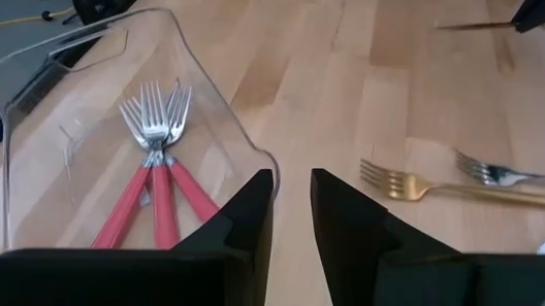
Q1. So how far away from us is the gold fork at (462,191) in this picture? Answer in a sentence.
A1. From where the picture was taken, the gold fork at (462,191) is about 0.284 meters away.

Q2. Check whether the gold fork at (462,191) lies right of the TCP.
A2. Yes

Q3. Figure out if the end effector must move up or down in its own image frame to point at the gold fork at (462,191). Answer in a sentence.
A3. For pointing at the gold fork at (462,191), the required shift in the wrist image is down.

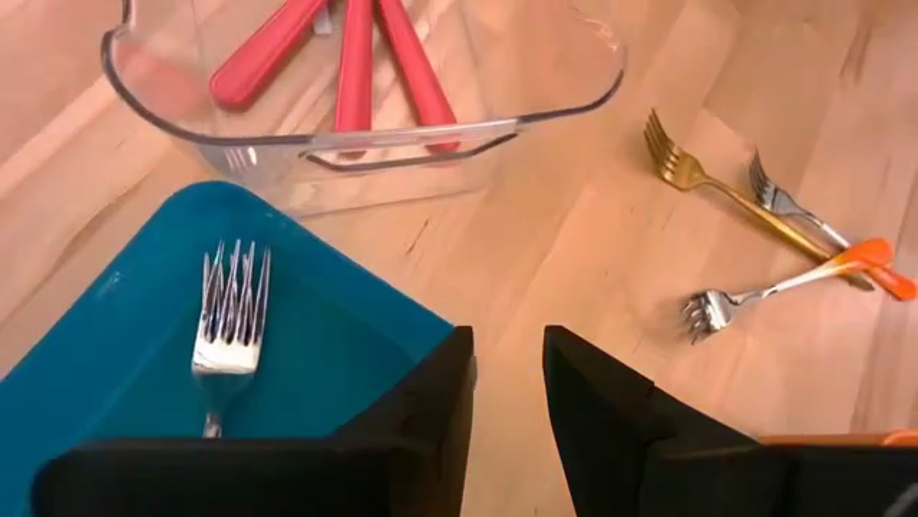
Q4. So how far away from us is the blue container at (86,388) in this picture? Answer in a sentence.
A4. From where the picture was taken, the blue container at (86,388) is about 0.174 meters away.

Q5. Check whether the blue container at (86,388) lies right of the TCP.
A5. No

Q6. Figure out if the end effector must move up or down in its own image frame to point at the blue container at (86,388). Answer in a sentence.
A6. For pointing at the blue container at (86,388), the required shift in the wrist image is down.

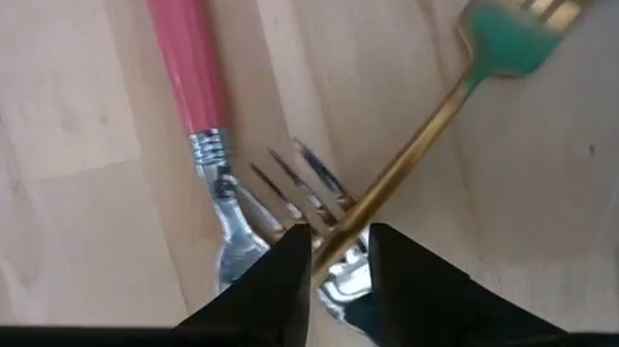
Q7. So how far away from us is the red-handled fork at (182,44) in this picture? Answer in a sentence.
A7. From where the picture was taken, the red-handled fork at (182,44) is about 0.126 meters away.

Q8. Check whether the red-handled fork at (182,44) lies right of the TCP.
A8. No

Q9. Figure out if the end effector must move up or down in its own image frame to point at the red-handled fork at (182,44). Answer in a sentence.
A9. For pointing at the red-handled fork at (182,44), the required shift in the wrist image is up.

